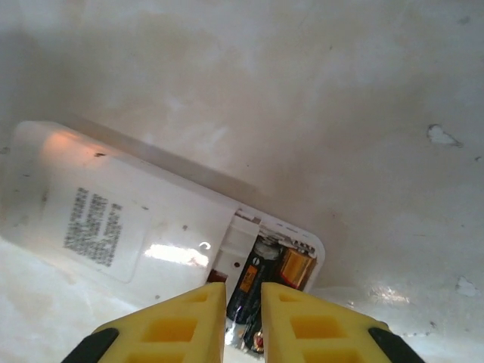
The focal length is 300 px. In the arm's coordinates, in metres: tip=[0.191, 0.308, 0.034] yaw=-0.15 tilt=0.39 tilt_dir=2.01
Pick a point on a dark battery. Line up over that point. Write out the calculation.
Dark battery: at (246, 280)
Where the gripper would land: (251, 279)
Gap right in the picture ≈ -0.002 m
Gap up in the picture ≈ 0.000 m
Picture right, in the arm's axes = (cos(yaw), sin(yaw)) = (cos(-0.15), sin(-0.15)) = (0.989, -0.149)
Picture up, in the arm's axes = (-sin(yaw), cos(yaw)) = (0.149, 0.989)
Move = gap right × picture right + gap up × picture up = -0.002 × (0.989, -0.149) + 0.000 × (0.149, 0.989) = (-0.002, 0.000) m
Target = tip + move = (0.191, 0.308) + (-0.002, 0.000) = (0.189, 0.308) m
Length of the move = √((-0.002)² + 0.000²) = 0.002 m
Lined up before moving (within 0.02 m)? 0.002 < 0.02, so yes
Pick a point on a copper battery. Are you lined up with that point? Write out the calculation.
Copper battery: at (296, 266)
Where the gripper would land: (251, 279)
Gap right in the picture ≈ 0.015 m
Gap up in the picture ≈ 0.005 m
Picture right, in the arm's axes = (cos(yaw), sin(yaw)) = (cos(-0.15), sin(-0.15)) = (0.989, -0.149)
Picture up, in the arm's axes = (-sin(yaw), cos(yaw)) = (0.149, 0.989)
Move = gap right × picture right + gap up × picture up = 0.015 × (0.989, -0.149) + 0.005 × (0.149, 0.989) = (0.016, 0.003) m
Target = tip + move = (0.191, 0.308) + (0.016, 0.003) = (0.207, 0.311) m
Length of the move = √(0.016² + 0.003²) = 0.016 m
Lined up (within 0.02 m)? 0.016 < 0.02, so yes
